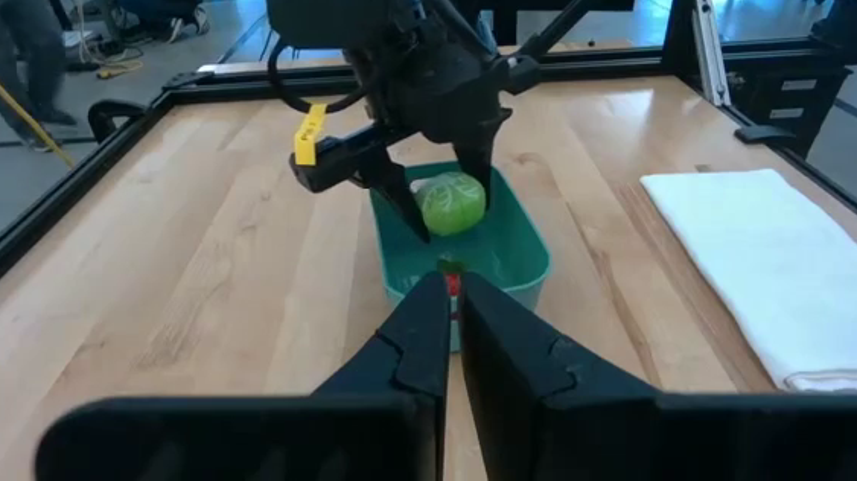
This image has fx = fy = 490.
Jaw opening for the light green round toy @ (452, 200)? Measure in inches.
1.8 in.
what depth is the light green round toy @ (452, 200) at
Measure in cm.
33.0 cm.
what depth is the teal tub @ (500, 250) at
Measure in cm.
37.4 cm.
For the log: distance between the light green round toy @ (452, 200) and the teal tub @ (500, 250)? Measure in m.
0.070 m.
